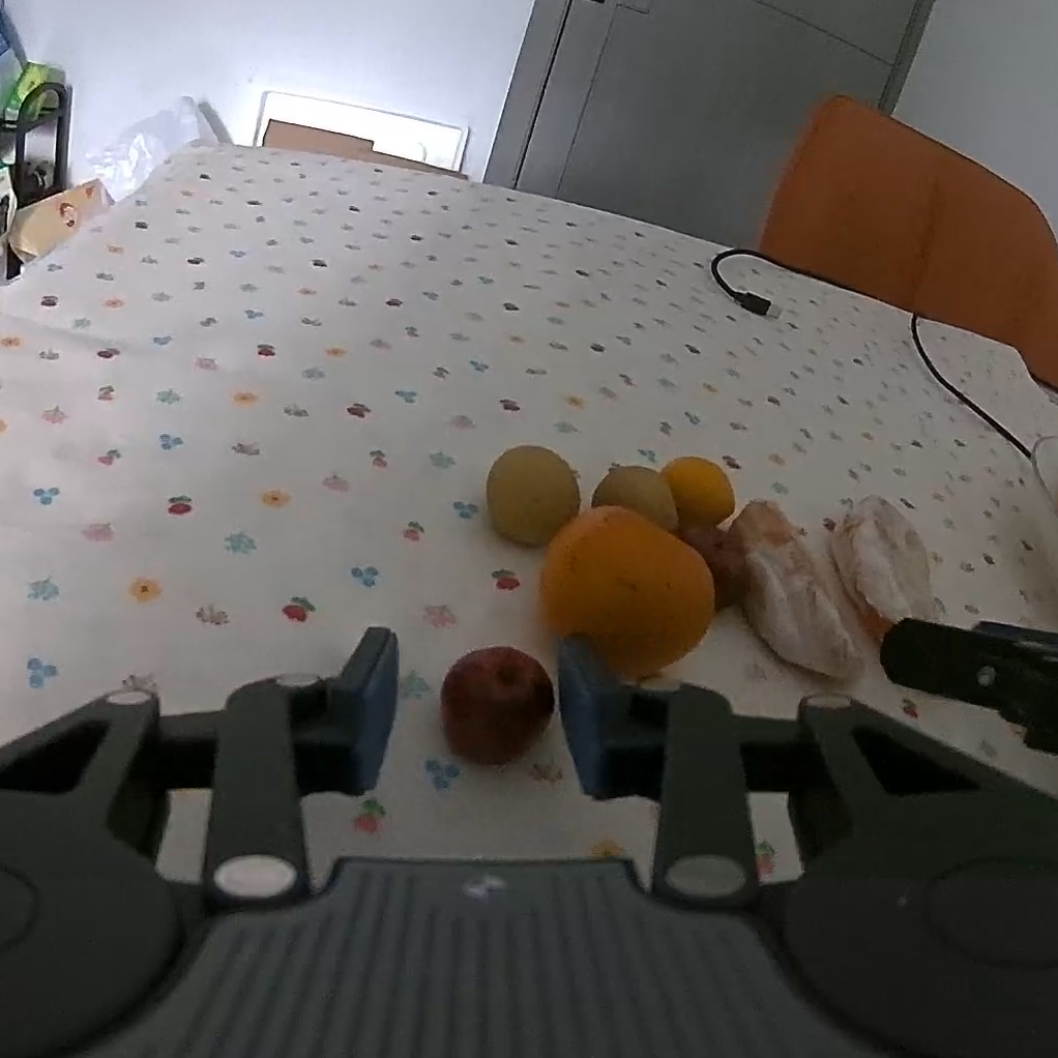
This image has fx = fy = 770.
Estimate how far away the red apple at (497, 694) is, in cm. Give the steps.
Physical size ≈ 2.5 cm
Edges: (497, 646), (497, 766)
Size in pixels = 766 − 646 = 120 px
Distance from the camera = focal length × physical size ÷ size in pixels = 770 × 2.5 ÷ 120 = 16.0 cm
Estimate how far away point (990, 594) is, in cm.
26.0
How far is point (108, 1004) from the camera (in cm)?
4.0
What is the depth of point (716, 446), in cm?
29.2
